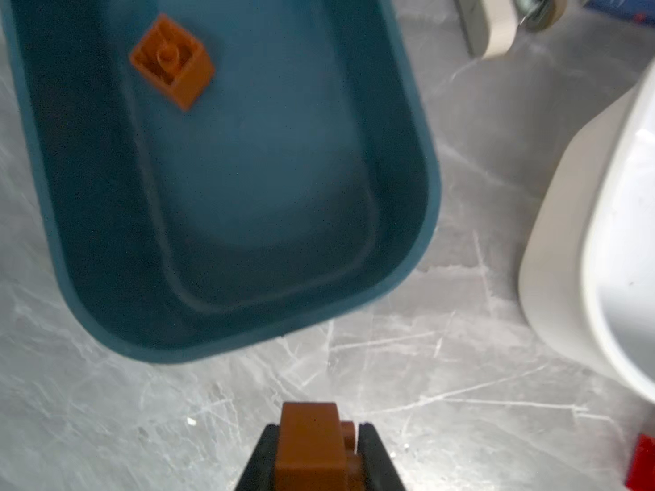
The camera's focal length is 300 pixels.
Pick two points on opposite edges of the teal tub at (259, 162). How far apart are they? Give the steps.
True size ≈ 16.6 cm
Opposite edges: (37, 193), (424, 111)
Size in pixels = √((424 - 37)² + (193 - 111)²) = 396 px
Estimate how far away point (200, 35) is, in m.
0.194
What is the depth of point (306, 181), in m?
0.186
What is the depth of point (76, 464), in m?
0.181
